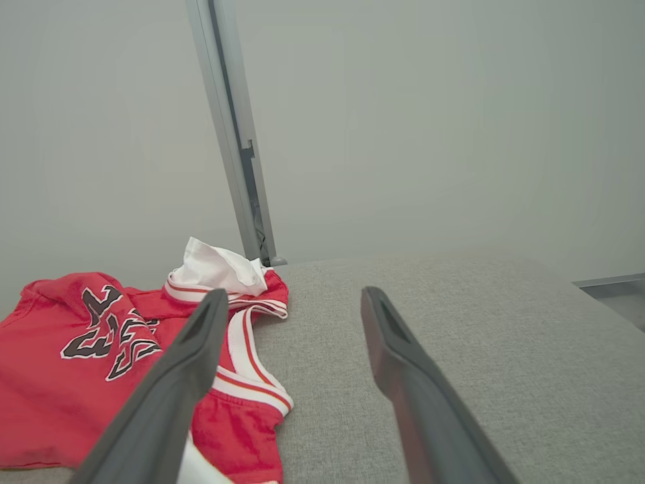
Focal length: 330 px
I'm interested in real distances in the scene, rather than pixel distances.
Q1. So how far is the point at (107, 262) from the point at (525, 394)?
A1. About 30.7 inches

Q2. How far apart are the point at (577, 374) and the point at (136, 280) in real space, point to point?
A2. About 30.6 inches

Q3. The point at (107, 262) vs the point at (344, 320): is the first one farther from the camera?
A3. Yes

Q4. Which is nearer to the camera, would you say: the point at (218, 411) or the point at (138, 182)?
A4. The point at (218, 411)

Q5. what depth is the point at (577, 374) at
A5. About 9.7 inches

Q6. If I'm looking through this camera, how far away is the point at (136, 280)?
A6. About 28.4 inches

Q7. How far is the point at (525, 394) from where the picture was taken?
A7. About 9.1 inches

